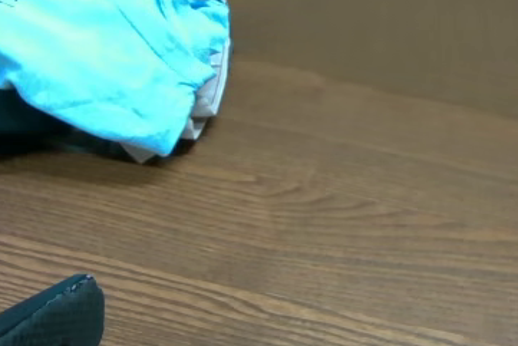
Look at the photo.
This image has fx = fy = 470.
Find the depth of the black garment at pixel 5,129. Roughly is fine. Don't use digits.
Answer: Three hundred twenty-five millimetres
Estimate the left/right move needed to align the gripper with the black garment at pixel 5,129. Roughly is fine. Don't use digits.
Answer: Left by two hundred twenty-seven millimetres
